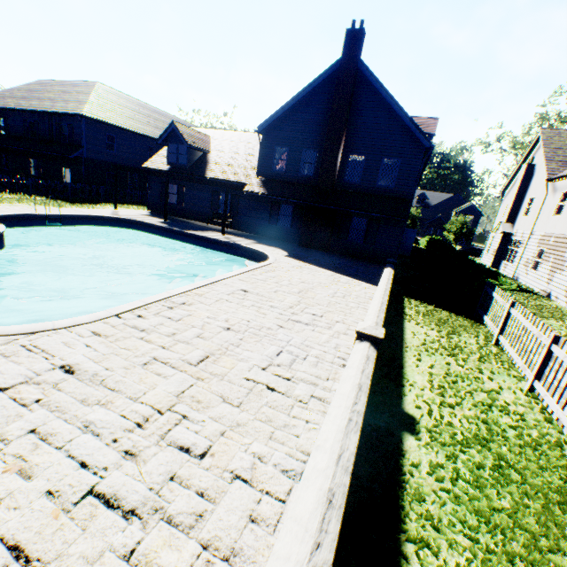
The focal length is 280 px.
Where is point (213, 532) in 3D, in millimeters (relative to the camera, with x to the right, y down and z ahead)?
(-612, 2168, 2465)

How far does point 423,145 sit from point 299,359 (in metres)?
15.7

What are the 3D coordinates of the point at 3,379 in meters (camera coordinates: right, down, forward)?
(-3.69, 1.26, 3.73)

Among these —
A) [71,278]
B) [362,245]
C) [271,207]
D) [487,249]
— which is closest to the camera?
[71,278]

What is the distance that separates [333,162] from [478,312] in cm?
1165

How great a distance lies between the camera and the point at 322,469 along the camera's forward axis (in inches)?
89.8

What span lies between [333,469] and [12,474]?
297 cm

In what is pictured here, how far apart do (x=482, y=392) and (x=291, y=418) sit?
4027 millimetres

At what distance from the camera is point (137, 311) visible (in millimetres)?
6199

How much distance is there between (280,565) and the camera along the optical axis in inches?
65.4

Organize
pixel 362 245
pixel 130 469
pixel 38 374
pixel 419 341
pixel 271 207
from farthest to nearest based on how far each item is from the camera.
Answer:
1. pixel 271 207
2. pixel 362 245
3. pixel 419 341
4. pixel 38 374
5. pixel 130 469

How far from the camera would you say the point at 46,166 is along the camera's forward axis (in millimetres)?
28156

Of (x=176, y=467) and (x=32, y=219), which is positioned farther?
(x=32, y=219)

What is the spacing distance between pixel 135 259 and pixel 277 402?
58.5 ft

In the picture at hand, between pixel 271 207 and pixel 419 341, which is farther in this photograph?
pixel 271 207

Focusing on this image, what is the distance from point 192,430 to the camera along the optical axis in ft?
11.3

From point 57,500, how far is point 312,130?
64.1ft

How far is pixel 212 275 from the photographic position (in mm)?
15680

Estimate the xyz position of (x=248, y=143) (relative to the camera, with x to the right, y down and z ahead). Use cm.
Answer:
(-289, -1153, 2342)

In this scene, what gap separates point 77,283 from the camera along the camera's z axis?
13336 millimetres

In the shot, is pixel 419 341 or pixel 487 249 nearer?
pixel 419 341

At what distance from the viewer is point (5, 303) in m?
10.5

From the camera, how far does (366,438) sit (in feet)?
12.4
